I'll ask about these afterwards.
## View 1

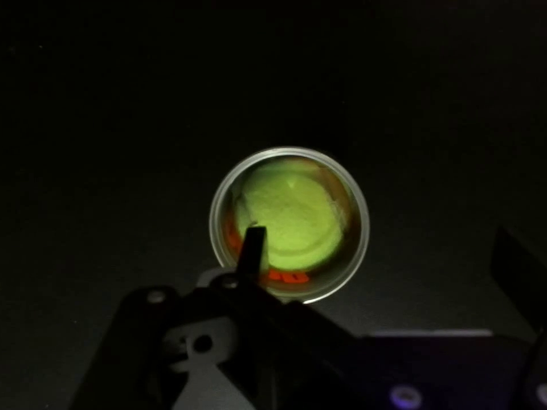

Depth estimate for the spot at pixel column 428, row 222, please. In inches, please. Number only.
15.9

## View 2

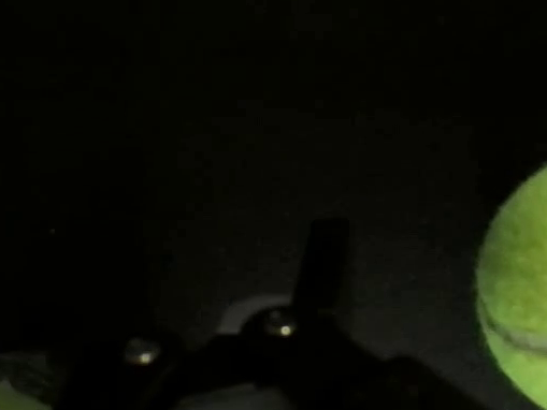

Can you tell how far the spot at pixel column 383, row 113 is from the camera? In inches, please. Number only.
8.5

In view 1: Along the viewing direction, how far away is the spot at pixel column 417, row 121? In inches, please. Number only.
15.5

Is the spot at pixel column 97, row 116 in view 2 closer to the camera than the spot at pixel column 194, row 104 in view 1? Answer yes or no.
yes

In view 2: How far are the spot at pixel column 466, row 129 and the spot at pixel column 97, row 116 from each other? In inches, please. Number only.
4.0

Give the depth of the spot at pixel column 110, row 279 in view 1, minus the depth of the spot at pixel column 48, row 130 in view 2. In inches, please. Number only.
8.8

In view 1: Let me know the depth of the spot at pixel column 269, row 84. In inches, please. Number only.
16.0

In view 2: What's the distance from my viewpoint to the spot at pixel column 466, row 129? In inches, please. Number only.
8.4

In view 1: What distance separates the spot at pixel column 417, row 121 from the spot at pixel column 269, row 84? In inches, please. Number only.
5.8

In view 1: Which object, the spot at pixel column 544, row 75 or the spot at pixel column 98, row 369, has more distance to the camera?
spot at pixel column 544, row 75

